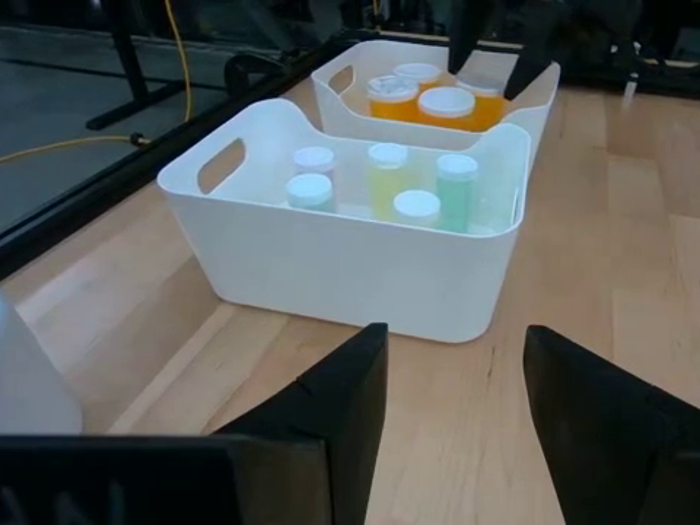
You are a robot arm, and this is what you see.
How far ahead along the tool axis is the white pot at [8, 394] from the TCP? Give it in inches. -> Moving straight along its axis, the tool tip reaches the level of the white pot at [8, 394] after 2 in.
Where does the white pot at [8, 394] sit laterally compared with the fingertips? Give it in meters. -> With respect to the gripper tips, the lateral displacement of the white pot at [8, 394] is 0.16 m left.
